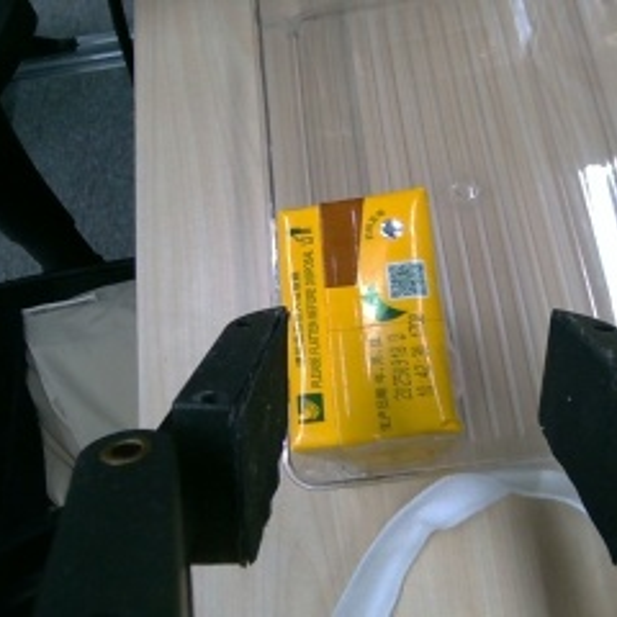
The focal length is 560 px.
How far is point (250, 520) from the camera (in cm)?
7.6
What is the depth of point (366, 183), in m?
0.28
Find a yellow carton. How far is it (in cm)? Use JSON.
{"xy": [371, 392], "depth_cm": 13.0}
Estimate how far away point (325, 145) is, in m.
0.29
